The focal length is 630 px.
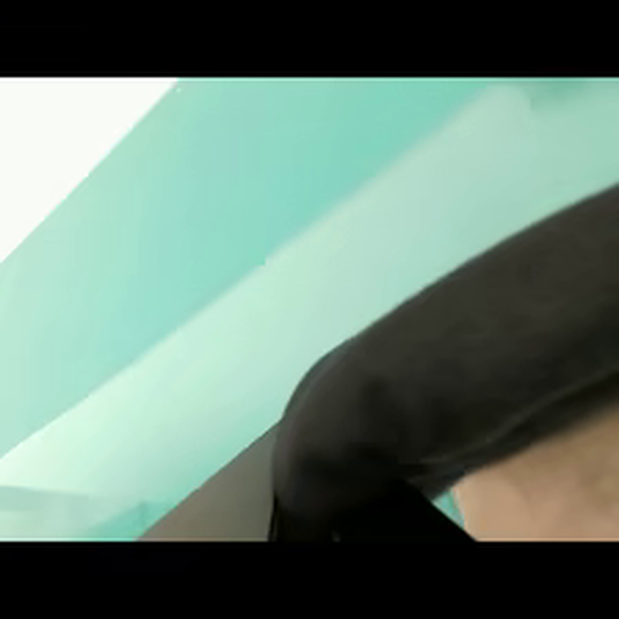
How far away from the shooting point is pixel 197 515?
0.383 ft

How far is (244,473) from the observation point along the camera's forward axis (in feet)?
0.45
